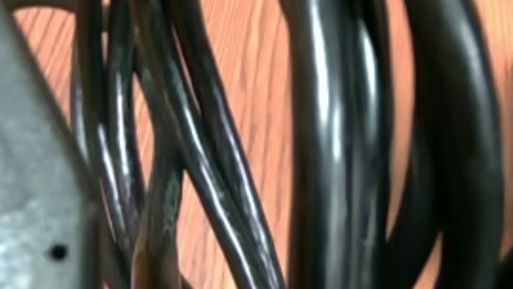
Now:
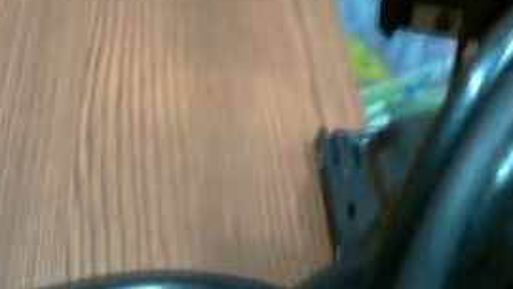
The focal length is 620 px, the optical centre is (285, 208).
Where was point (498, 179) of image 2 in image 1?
moved
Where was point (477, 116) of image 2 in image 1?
moved
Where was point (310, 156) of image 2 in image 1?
out of view
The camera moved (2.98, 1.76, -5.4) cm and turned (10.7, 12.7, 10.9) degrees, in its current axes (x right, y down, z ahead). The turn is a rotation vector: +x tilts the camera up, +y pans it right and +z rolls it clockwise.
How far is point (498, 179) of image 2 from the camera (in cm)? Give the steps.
Match in image 1: it moved, so can't triangulate
Estimated depth ≈ 7.1 cm
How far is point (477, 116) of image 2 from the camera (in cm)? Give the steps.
Match in image 1: it moved, so can't triangulate
Estimated depth ≈ 6.9 cm
